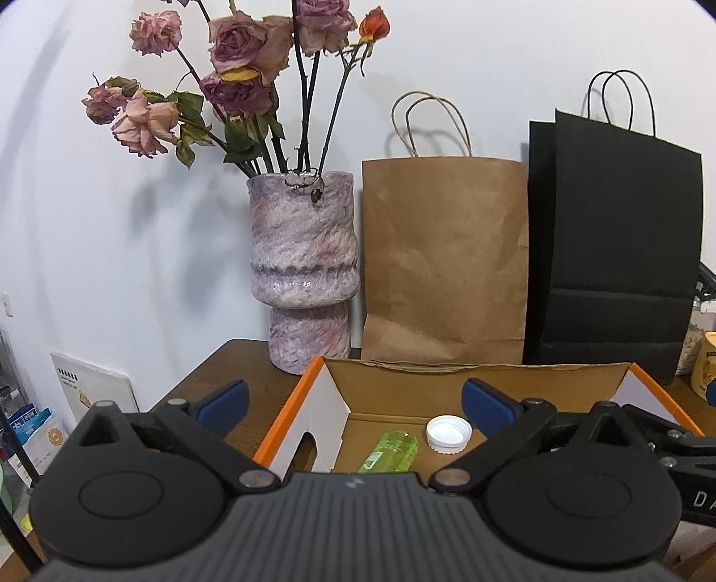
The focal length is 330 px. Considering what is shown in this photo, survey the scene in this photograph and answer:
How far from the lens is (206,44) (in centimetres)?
39.2

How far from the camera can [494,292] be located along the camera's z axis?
14.52 inches

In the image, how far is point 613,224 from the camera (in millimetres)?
288

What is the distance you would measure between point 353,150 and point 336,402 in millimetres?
320

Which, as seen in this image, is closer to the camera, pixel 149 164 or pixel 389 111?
pixel 389 111

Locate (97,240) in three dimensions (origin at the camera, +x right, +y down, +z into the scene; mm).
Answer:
(-550, -124, 546)

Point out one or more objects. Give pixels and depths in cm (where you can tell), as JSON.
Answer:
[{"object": "white ribbed cap", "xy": [449, 433], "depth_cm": 27.1}, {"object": "open cardboard box", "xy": [286, 430], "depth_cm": 21.0}, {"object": "small clear green bottle", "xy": [390, 451]}]

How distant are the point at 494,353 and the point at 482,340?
0.074 ft

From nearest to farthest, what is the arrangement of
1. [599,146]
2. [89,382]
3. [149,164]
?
1. [599,146]
2. [149,164]
3. [89,382]

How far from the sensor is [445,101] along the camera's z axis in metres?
0.35

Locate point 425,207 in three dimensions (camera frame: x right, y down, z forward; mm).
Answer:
(81, -106, 377)

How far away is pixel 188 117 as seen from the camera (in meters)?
0.32

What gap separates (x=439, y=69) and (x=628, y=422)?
45.6 centimetres

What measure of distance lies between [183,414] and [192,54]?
0.59 metres

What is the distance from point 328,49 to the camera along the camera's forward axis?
23.8 cm

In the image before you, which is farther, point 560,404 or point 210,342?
point 210,342

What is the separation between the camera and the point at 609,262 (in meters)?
0.30

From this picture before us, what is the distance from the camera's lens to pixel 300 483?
5.7cm
